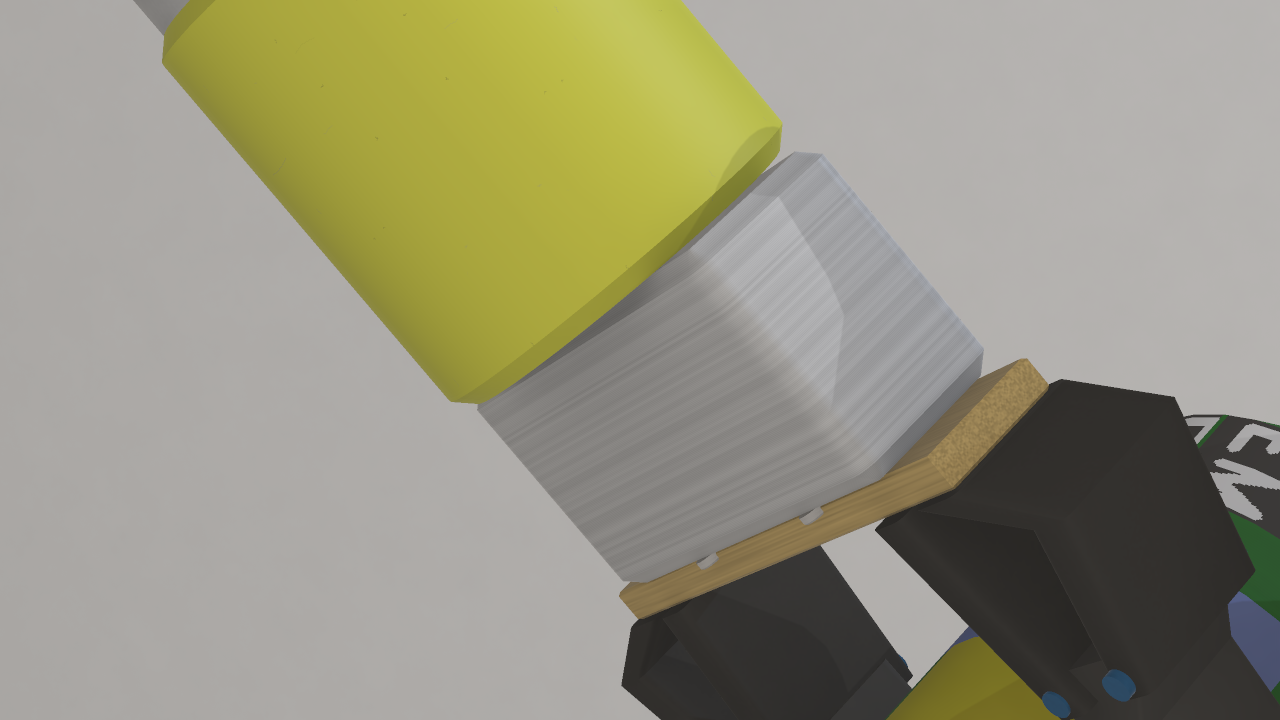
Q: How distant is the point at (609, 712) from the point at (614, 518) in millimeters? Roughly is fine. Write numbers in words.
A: two thousand nine hundred six millimetres
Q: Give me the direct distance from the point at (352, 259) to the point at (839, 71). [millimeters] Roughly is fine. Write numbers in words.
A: two thousand seven hundred fifty-four millimetres
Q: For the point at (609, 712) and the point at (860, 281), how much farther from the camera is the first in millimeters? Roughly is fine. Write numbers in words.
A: two thousand nine hundred thirty-one millimetres
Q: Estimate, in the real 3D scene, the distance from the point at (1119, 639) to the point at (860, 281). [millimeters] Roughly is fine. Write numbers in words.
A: sixty-three millimetres
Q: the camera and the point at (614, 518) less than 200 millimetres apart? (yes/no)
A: no
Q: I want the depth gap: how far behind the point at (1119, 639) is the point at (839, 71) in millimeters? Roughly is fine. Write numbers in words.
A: two thousand seven hundred sixty-one millimetres
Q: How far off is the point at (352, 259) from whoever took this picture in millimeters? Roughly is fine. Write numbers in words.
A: four hundred thirty millimetres
